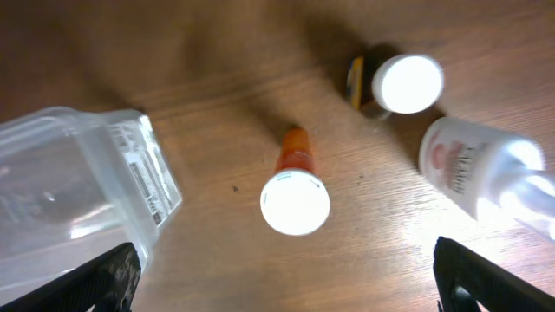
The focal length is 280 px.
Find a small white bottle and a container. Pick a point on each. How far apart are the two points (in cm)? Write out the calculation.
Small white bottle: pixel (480, 160), depth ≈ 17.7 cm
Container: pixel (91, 194), depth ≈ 21.4 cm
Offset in the image plane ≈ 27.2 cm
Depth offset = 21.4 − 17.7 = 3.7 cm
Straight-line distance = √(offset in the image plane² + depth offset²) = √(27.2² + 3.7²) = 27.5 cm
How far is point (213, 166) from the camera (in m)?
0.285
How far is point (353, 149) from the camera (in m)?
0.267
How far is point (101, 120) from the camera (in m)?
0.200
